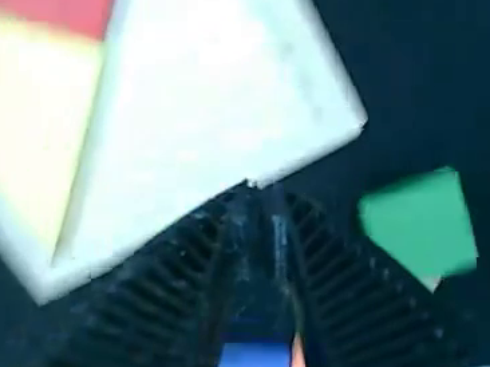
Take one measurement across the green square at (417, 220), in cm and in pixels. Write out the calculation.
Physical size ≈ 4.0 cm
Opposite edges: (401, 179), (442, 279)
Size in pixels = sqrt((442 - 401)^2 + (279 - 179)^2) = 108 px
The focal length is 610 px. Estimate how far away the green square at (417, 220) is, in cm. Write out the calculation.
Depth = focal length * physical size / size in pixels = 610 * 4.0 / 108 = 22.6 cm
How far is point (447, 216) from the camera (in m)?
0.214
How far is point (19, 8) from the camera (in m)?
0.176
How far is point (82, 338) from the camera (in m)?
0.086
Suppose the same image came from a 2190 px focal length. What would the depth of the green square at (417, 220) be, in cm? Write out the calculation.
Depth = focal length * physical size / size in pixels = 2190 * 4.0 / 108 = 81.1 cm
